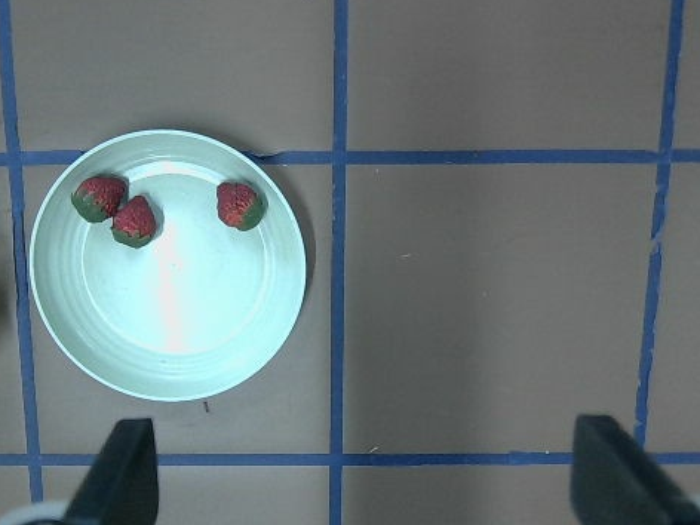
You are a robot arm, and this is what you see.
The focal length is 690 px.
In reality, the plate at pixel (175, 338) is 20.0 centimetres wide.
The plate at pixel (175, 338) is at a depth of 52.8 centimetres.
